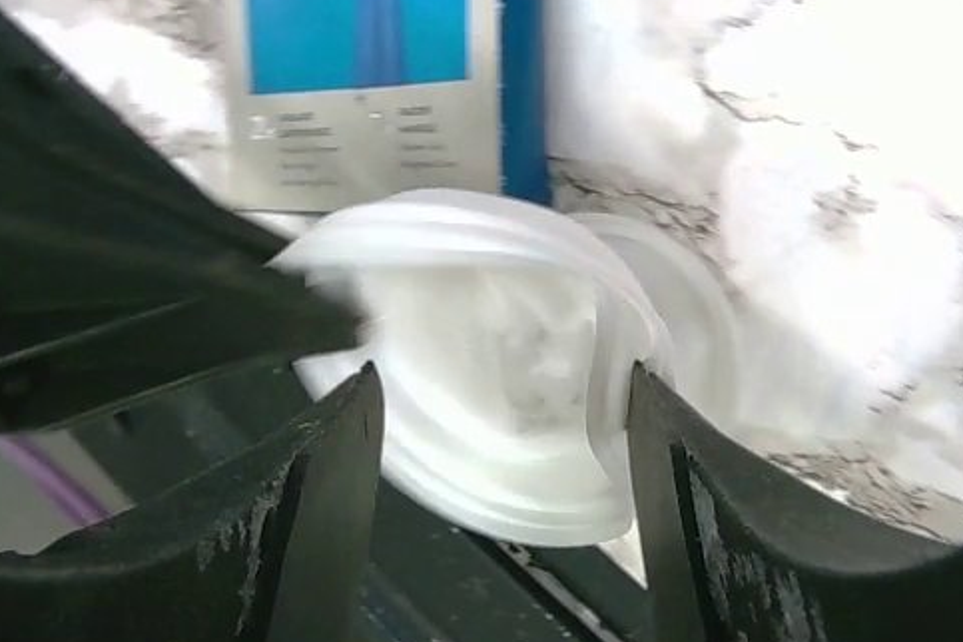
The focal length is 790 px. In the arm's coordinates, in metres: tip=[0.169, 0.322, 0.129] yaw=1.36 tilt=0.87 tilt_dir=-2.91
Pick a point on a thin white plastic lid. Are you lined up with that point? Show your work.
Thin white plastic lid: at (517, 312)
Spot straight below the gripper: (567, 366)
Error right in the picture ≈ -0.010 m
Error up in the picture ≈ 0.012 m
Picture right, in the arm's axes = (cos(yaw), sin(yaw)) = (cos(1.36), sin(1.36)) = (0.209, 0.978)
Picture up, in the arm's axes = (-sin(yaw), cos(yaw)) = (-0.978, 0.209)
Move = error right × picture right + error up × picture up = -0.010 × (0.209, 0.978) + 0.012 × (-0.978, 0.209) = (-0.014, -0.007) m
New position = tip + move = (0.169, 0.322) + (-0.014, -0.007) = (0.155, 0.315) m
Length of the move = √((-0.014)² + (-0.007)²) = 0.016 m
Lined up (within 0.02 m)? 0.016 < 0.02, so yes
